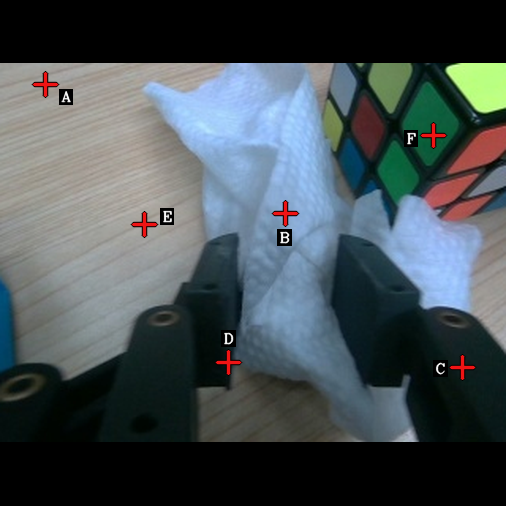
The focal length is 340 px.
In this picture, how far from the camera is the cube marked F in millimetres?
Relative to the camera, the cube marked F sits at a depth of 81 millimetres.
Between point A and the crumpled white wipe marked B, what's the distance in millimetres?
The distance of point A from the crumpled white wipe marked B is about 134 millimetres.
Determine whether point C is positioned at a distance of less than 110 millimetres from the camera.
Yes
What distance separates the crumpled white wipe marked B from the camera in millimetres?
The camera sees the crumpled white wipe marked B at a depth of 89 millimetres.
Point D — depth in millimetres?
In this image, the depth of point D is roughly 71 millimetres.
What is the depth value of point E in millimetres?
The depth of point E is 123 millimetres.
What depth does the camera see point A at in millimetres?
The range from the camera to point A is 151 millimetres.
